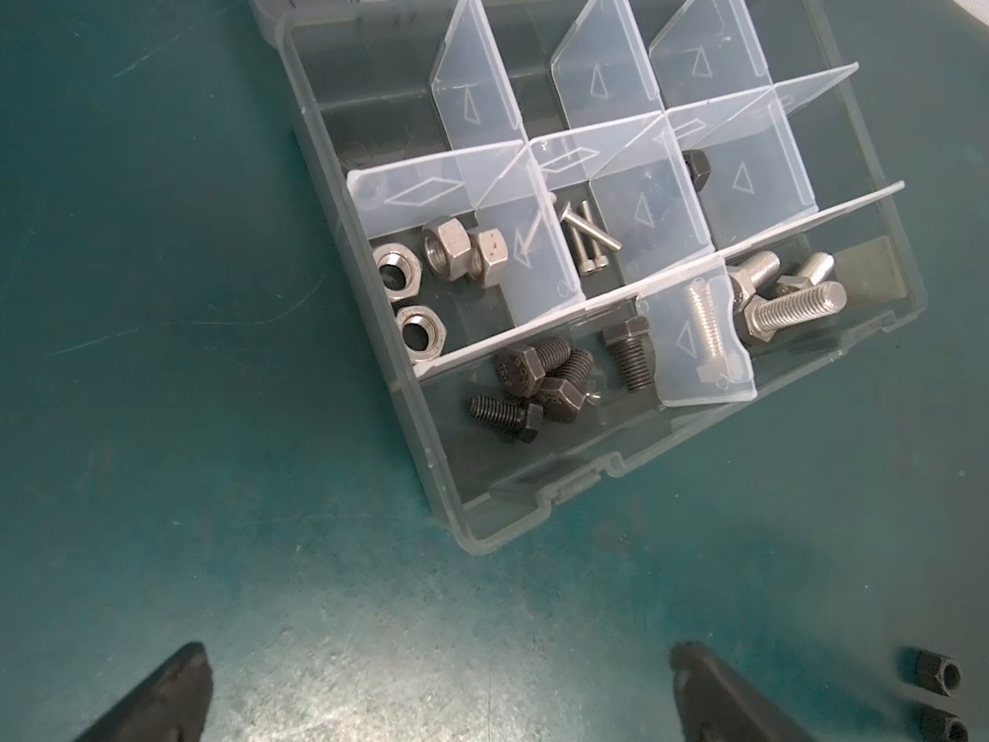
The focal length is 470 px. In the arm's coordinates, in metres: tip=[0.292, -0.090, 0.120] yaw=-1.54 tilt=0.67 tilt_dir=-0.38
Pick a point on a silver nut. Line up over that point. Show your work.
Silver nut: pixel (445, 235)
Spot straight below the gripper: (356, 577)
Offset right in the image ≈ 0.032 m
Offset up in the image ≈ 0.133 m
Image right, in the arm's axes = (cos(yaw), sin(yaw)) = (cos(-1.54), sin(-1.54)) = (0.031, -1.000)
Image up, in the arm's axes = (-sin(yaw), cos(yaw)) = (1.000, 0.031)
Move = offset right * image right + offset up * image up = 0.032 * (0.031, -1.000) + 0.133 * (1.000, 0.031) = (0.134, -0.028) m
Target = tip + move = (0.292, -0.090) + (0.134, -0.028) = (0.426, -0.118) m
Distance to move = sqrt(0.134^2 + (-0.028)^2) = 0.137 m
Lined up before the move (within 0.02 m)? 0.137 >= 0.02, so no
